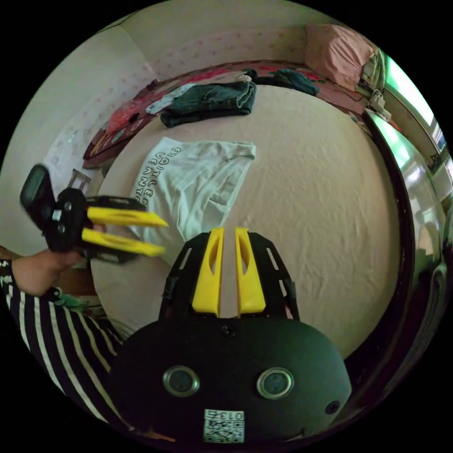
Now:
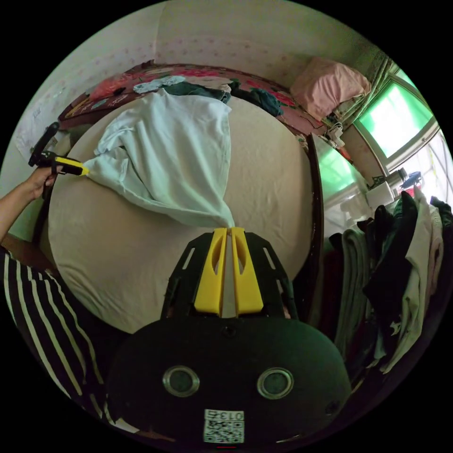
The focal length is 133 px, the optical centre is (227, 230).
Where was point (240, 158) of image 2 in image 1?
[308, 168]
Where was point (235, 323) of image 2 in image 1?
on the gripper
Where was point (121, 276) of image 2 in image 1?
hidden
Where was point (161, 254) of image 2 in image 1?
hidden
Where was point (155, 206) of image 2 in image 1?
hidden
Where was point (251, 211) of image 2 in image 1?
[339, 254]
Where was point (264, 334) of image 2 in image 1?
on the gripper
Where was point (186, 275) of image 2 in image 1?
on the gripper
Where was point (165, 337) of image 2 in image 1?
on the gripper
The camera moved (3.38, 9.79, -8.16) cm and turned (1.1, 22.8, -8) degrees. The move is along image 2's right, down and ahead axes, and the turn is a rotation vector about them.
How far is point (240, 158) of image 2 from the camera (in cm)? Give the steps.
Match in image 1: (308, 168)
Lens distortion: too large to triangulate
Depth by eye ≈ 31.9 cm
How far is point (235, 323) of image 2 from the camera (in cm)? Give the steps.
Match in image 1: it moves with the camera, so can't triangulate
Depth by eye ≈ 4.8 cm
